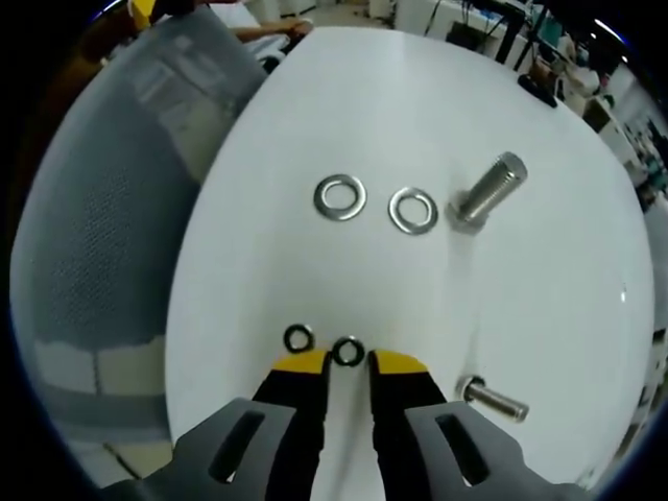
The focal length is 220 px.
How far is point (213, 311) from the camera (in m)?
0.127
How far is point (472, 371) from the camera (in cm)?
11.1
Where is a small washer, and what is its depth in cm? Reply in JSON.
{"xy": [337, 214], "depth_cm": 14.3}
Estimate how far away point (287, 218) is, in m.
0.143
